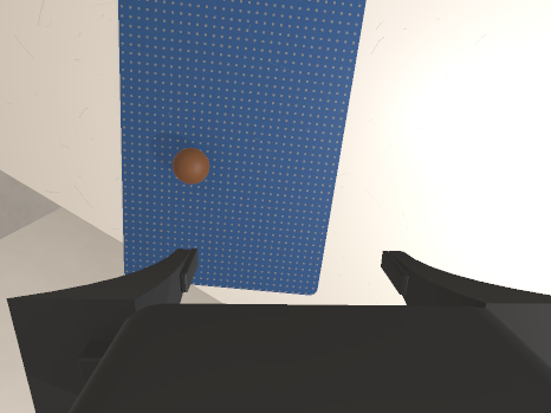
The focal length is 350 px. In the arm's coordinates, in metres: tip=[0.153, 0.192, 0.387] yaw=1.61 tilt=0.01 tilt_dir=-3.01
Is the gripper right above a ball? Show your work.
Ball: pixel (190, 166)
Going straight down, the gripper lands at: (272, 145)
Error right in the picture ≈ -0.099 m
Error up in the picture ≈ -0.021 m
Picture right, in the arm's axes = (cos(yaw), sin(yaw)) = (cos(1.61), sin(1.61)) = (-0.039, 0.999)
Picture up, in the arm's axes = (-sin(yaw), cos(yaw)) = (-0.999, -0.039)
Move = error right × picture right + error up × picture up = -0.099 × (-0.039, 0.999) + (-0.021) × (-0.999, -0.039) = (0.025, -0.098) m
New position = tip + move = (0.153, 0.192) + (0.025, -0.098) = (0.178, 0.094) m
Distance to move = √(0.025² + (-0.098)²) = 0.101 m
Lined up (within 0.02 m)? 0.101 ≥ 0.02, so no
